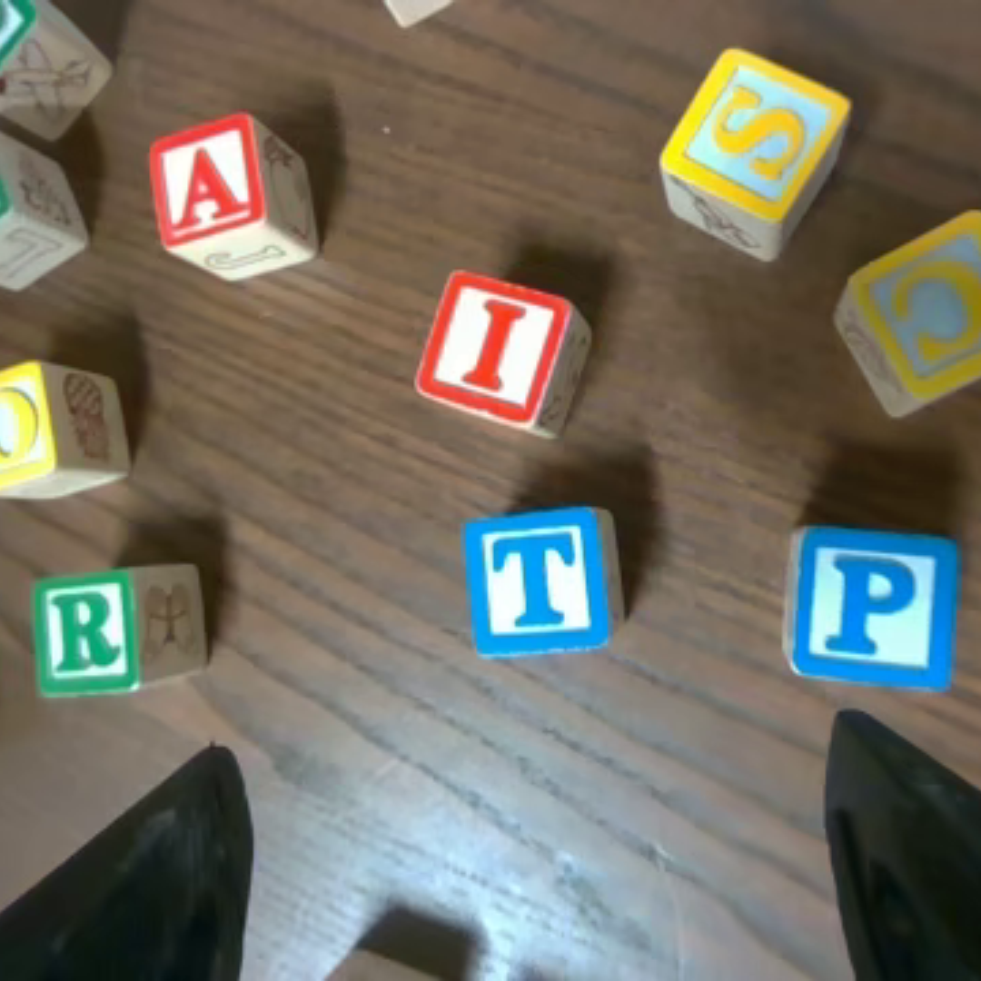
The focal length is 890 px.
Q1. Reading this image like a line of English text, which would you reach first, the green-edged cube @ <118, 617> or the yellow-faced cube @ <748, 162>?
A1. the green-edged cube

Q2. If this photo were rotated 180 degrees, would the green-edged cube @ <118, 617> end up left of centre?
A2. no

